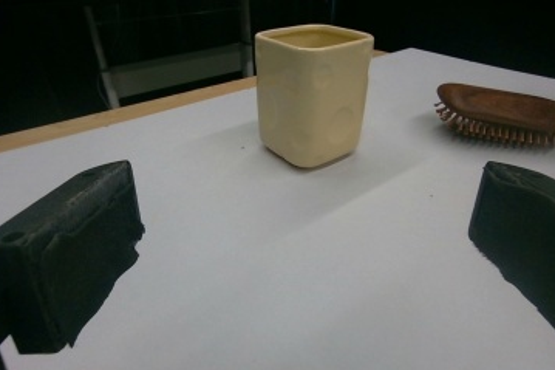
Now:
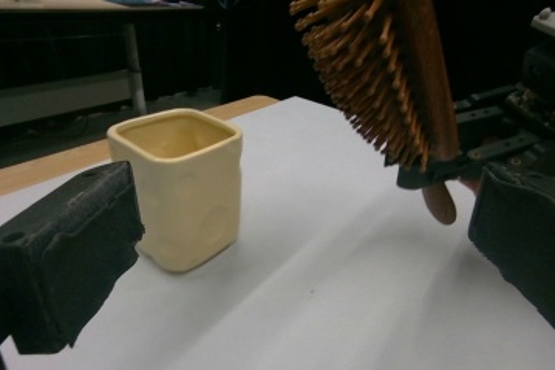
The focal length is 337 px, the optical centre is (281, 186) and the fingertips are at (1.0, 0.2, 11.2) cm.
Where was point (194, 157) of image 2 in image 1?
[332, 49]
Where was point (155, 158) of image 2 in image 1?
[298, 48]
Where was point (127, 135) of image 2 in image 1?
[273, 38]
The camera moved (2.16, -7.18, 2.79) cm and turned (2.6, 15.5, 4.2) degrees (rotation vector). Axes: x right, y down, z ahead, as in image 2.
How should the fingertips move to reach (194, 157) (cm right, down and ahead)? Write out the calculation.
Same point in image 1: (332, 49)
Lens distortion: small
Corrected for the turn = (332, 49) rotated by (-2.6, -15.5, -4.2) degrees = (231, 67)
Disparity in y = 67 - 157 = -90 px
Pixels from centre = 67 - 186 = -119 px
Depth = (focal length * move down - pixels from centre * move ahead) / disparity = (337 * (-7.18) - (-119) * 2.79) / (-90) = (-2419.66 - (-332.01)) / (-90) = -2087.65 / (-90) = 23.2 cm
Right of the camera = (x - centre x) * depth / focal length = (194 - 281) * 23.2 / 337 = -6.0 cm
Down from the camera = (y - centre y) * depth / focal length = (157 - 186) * 23.2 / 337 = -2.0 cm
Offset = (right, down, depth) - fingertips = (-6.0, -2.0, 23.2) - (1.0, 0.2, 11.2) = (-7.0, -2.2, 12.0) cm
Would closing now pinch that exact spot? no
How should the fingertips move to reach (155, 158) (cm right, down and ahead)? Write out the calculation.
Same point in image 1: (298, 48)
Lens distortion: small
Corrected for the turn = (298, 48) rotated by (-2.6, -15.5, -4.2) degrees = (196, 65)
Disparity in y = 65 - 158 = -93 px
Pixels from centre = 65 - 186 = -121 px
Depth = (focal length * move down - pixels from centre * move ahead) / disparity = (337 * (-7.18) - (-121) * 2.79) / (-93) = (-2419.66 - (-337.59)) / (-93) = -2082.07 / (-93) = 22.4 cm
Right of the camera = (x - centre x) * depth / focal length = (155 - 281) * 22.4 / 337 = -8.4 cm
Down from the camera = (y - centre y) * depth / focal length = (158 - 186) * 22.4 / 337 = -1.9 cm
Offset = (right, down, depth) - fingertips = (-8.4, -1.9, 22.4) - (1.0, 0.2, 11.2) = (-9.4, -2.1, 11.2) cm
Would closing now pinch that exact spot? no
